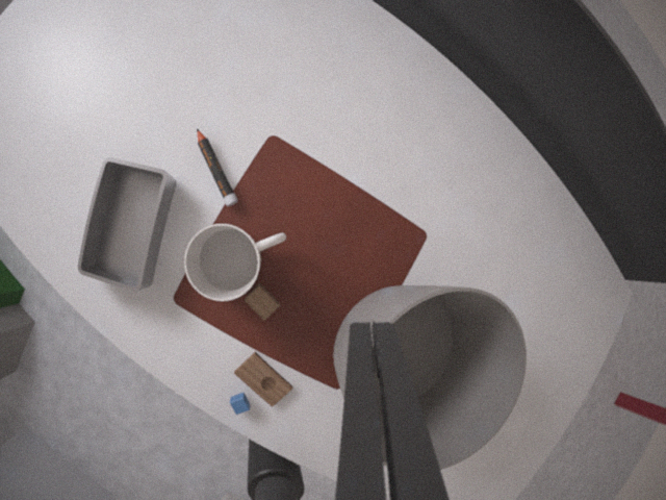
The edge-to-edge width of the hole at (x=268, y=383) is 2.1 cm.
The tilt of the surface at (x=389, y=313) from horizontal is 87 deg.
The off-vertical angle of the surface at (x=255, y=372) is 90 deg.
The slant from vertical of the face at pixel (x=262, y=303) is 90 deg.
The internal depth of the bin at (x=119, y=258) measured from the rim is 4.0 cm.
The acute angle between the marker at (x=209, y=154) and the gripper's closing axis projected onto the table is 63 deg.
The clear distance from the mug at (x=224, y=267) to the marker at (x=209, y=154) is 2.8 cm.
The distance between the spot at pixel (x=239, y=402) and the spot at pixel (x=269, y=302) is 14.8 cm.
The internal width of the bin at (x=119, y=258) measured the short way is 8.7 cm.
